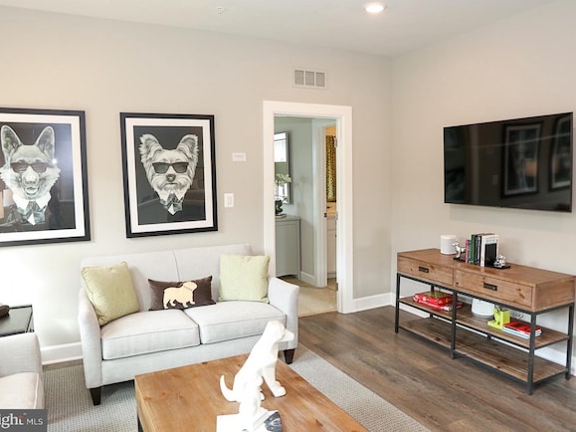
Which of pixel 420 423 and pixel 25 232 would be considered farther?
pixel 25 232

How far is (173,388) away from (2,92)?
99.1 inches

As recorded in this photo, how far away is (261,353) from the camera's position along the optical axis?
1.98m

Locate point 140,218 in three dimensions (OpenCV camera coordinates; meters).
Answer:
(-1.21, 0.02, 3.79)

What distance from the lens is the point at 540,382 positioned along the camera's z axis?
313 cm

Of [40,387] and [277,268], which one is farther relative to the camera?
[277,268]

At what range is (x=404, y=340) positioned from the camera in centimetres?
399

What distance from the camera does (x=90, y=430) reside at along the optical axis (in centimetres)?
264

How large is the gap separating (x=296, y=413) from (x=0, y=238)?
2604mm

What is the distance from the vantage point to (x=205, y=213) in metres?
4.02

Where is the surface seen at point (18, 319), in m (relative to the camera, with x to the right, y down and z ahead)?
(-1.71, 0.65, 2.95)

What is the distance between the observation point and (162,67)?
380 centimetres

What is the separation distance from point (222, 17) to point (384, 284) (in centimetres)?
313

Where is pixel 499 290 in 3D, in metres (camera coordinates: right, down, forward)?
(1.48, 0.52, 3.19)

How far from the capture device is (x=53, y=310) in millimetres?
3569

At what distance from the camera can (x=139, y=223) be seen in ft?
12.4

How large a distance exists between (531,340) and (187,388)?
220 centimetres

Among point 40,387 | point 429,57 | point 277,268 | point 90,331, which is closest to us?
point 40,387

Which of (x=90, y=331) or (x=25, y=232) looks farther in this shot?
(x=25, y=232)

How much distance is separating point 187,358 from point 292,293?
0.88m

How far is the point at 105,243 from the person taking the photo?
3706 millimetres

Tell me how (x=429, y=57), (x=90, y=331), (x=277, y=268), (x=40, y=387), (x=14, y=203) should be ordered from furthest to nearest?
(x=277, y=268) > (x=429, y=57) > (x=14, y=203) > (x=90, y=331) > (x=40, y=387)

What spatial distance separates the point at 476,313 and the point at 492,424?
1.12m
